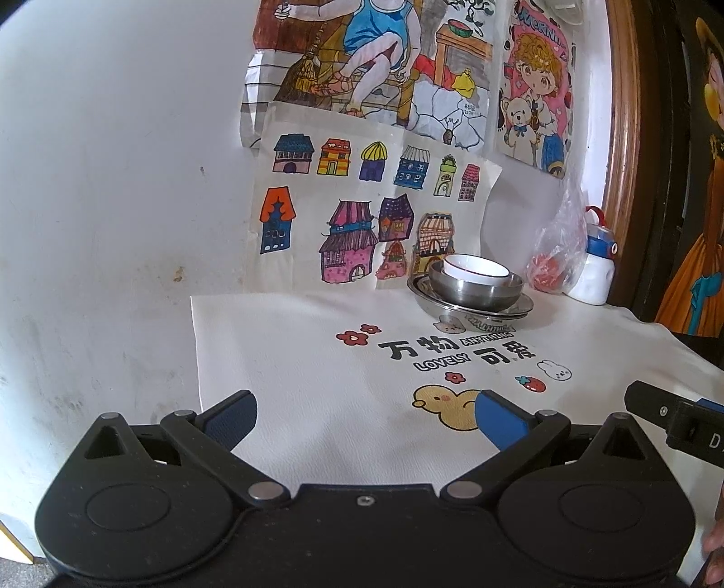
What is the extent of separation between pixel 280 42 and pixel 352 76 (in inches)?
4.03

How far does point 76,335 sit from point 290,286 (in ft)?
0.963

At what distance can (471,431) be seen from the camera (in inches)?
8.73

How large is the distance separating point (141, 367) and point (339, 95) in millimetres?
420

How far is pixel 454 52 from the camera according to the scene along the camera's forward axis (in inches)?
15.08

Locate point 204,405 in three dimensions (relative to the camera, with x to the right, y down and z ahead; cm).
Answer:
(-11.0, 6.5, 20.9)

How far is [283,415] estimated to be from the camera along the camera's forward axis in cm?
21.5

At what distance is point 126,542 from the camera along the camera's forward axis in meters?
0.036

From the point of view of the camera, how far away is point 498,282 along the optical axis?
37.5 cm

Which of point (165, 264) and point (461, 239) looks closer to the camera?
point (165, 264)

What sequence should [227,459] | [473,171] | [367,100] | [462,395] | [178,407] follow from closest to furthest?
[227,459]
[462,395]
[367,100]
[178,407]
[473,171]

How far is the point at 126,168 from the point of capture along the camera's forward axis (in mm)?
274

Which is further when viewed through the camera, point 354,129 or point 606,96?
point 606,96

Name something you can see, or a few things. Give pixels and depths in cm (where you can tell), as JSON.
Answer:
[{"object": "wall", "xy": [113, 181], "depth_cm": 27.2}, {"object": "white printed cloth", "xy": [317, 385], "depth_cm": 25.3}, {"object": "steel plate", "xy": [516, 310], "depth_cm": 39.5}, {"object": "white bowl", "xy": [475, 267]}, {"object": "steel bowl", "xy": [473, 294], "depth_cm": 37.5}]

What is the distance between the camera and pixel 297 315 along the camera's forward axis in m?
0.364

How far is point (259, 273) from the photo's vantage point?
39.6cm

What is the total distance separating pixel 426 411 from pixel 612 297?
65.8cm

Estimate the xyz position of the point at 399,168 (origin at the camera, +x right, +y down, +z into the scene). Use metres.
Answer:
(0.047, -0.190, 0.422)
